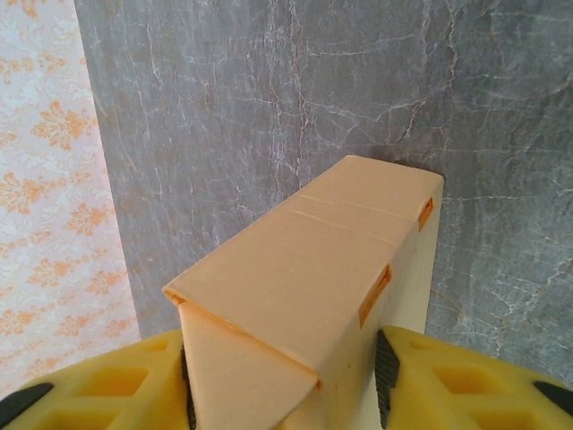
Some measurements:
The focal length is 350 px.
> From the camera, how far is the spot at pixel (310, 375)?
6.4 cm
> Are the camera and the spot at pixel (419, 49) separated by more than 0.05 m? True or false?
True
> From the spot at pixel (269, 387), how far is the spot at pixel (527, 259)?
10.6 cm
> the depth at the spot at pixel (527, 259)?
12.2 cm
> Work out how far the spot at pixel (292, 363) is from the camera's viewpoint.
6.6 cm
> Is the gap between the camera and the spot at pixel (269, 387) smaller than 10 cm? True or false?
True
